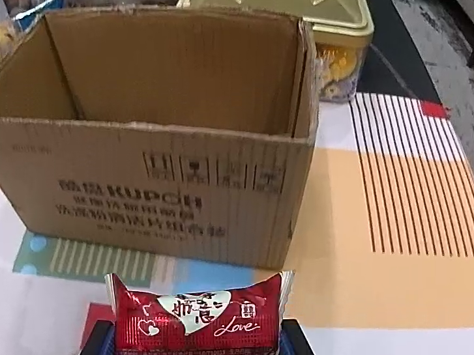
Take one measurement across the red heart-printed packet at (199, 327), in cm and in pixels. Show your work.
True span ~ 4.5 cm
Edges: (115, 329), (279, 327)
Span in pixels = sqrt((279 - 115)**2 + (329 - 327)**2) = 164 px
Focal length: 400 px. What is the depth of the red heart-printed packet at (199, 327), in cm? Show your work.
Depth = focal length * true span / span in pixels = 400 * 4.5 / 164 = 11.0 cm
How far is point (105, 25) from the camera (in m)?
0.311
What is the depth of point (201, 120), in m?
0.384
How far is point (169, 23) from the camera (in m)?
0.301
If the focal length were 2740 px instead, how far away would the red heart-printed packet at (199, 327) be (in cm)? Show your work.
Depth = focal length * true span / span in pixels = 2740 * 4.5 / 164 = 75.2 cm
